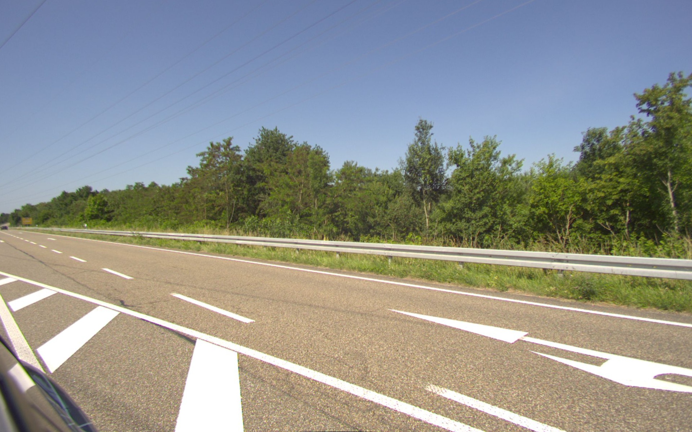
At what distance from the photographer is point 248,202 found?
39.7 meters

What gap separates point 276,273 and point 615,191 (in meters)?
12.8

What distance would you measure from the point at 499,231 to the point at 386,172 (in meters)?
20.2

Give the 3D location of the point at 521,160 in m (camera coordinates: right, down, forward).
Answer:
(8.19, -2.41, 16.32)

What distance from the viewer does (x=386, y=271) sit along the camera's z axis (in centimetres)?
913

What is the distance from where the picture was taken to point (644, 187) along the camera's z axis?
12.6 m

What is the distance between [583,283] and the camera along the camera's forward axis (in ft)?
20.9

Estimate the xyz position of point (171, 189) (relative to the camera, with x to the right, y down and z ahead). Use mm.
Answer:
(-20635, -2943, 43716)

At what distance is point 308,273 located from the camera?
9825 mm

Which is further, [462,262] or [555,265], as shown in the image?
[462,262]

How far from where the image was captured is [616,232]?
15.1 meters

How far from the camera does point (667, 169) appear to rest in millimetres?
10167

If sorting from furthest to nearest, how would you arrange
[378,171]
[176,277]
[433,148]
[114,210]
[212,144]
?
1. [114,210]
2. [378,171]
3. [212,144]
4. [433,148]
5. [176,277]

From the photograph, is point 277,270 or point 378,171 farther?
point 378,171

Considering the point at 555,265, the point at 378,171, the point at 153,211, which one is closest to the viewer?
the point at 555,265

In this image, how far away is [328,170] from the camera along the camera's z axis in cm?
2188

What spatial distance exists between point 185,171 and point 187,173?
0.32 m

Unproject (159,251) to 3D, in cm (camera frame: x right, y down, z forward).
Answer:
(-918, 182, 1819)

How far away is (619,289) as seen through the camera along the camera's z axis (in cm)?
586

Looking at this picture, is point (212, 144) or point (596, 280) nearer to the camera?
point (596, 280)

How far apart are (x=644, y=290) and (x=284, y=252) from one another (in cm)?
1111

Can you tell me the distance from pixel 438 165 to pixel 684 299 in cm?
1047

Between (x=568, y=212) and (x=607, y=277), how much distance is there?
10733 millimetres
